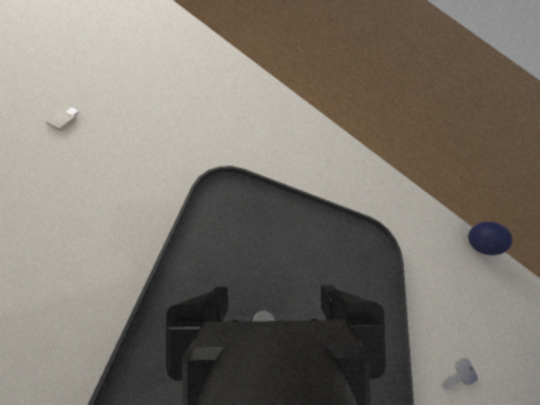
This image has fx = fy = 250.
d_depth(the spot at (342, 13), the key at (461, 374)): 199cm.
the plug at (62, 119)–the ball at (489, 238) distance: 48cm.
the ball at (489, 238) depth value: 30cm.
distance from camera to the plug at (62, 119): 23cm.
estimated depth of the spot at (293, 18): 190cm.
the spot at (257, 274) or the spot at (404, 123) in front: The spot at (257, 274).
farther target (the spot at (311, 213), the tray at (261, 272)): The spot at (311, 213).
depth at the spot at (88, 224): 20cm.
